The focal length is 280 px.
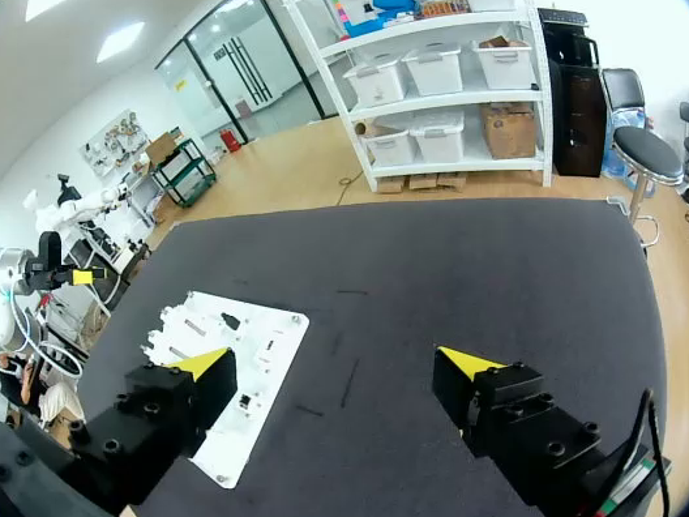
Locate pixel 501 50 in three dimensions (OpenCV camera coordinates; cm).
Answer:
(66.1, -87.8, 77.1)

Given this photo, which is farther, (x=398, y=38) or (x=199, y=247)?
(x=398, y=38)

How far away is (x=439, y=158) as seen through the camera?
4.464 feet

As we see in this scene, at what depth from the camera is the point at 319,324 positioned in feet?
1.153

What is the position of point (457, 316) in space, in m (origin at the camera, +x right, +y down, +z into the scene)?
(0.125, 0.065, 0.285)

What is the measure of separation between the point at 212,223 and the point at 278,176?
5.859 ft

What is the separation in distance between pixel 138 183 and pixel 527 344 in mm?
4216

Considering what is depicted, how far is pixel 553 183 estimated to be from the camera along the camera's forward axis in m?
1.128

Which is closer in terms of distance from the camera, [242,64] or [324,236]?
[324,236]

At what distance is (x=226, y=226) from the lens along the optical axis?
645 mm

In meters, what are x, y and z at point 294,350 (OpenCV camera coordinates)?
(-0.062, 0.114, 0.327)

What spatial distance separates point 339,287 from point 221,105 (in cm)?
391.3

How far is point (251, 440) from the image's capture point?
0.260 metres

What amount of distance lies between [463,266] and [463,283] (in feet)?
0.083

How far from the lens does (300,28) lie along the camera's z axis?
99.3 centimetres

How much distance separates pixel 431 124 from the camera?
1.270m

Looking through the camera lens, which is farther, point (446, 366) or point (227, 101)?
point (227, 101)

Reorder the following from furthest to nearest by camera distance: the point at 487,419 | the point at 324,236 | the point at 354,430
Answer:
the point at 324,236
the point at 354,430
the point at 487,419

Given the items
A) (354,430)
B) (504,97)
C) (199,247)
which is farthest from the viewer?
(504,97)

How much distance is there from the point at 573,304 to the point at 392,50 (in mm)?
1659

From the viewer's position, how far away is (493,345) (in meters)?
0.245

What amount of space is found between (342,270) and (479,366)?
1.044 feet

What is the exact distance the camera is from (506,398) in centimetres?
6.4
